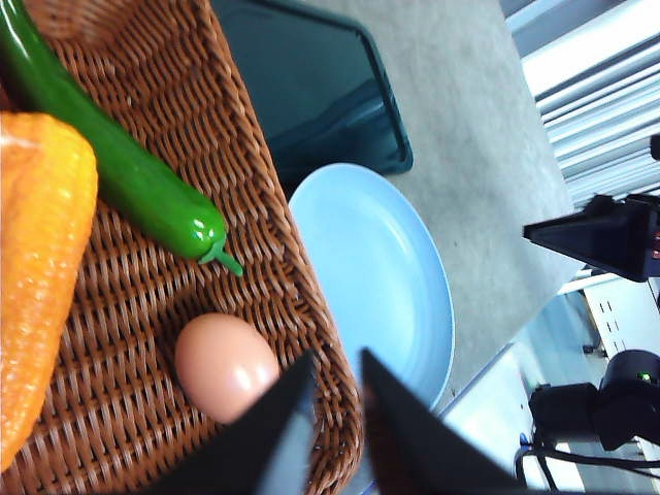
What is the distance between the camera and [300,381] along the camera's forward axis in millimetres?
105

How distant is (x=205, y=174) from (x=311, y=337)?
4.16 inches

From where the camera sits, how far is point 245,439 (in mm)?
80

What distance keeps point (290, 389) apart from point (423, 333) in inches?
12.64

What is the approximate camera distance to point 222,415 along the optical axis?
221 millimetres

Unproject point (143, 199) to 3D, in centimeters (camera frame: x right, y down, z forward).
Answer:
(-9.4, -2.2, 22.3)

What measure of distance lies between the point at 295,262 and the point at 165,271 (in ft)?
0.229

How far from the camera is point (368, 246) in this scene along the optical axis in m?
0.395

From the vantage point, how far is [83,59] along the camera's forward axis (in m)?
0.247

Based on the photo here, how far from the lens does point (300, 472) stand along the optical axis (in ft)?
0.315

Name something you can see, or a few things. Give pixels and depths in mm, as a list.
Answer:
- pinkish-tan egg (225, 366): 220 mm
- shiny green pepper (114, 171): 219 mm
- black tray (309, 83): 399 mm

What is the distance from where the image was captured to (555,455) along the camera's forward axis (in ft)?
1.630

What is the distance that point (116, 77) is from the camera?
25.9 centimetres

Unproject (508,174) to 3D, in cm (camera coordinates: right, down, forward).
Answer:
(24.9, -10.8, 70.7)

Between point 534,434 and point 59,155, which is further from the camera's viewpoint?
point 534,434

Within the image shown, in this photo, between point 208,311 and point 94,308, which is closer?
point 94,308

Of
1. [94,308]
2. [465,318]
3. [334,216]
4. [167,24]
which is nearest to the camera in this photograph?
[94,308]

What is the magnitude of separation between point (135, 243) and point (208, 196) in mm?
45
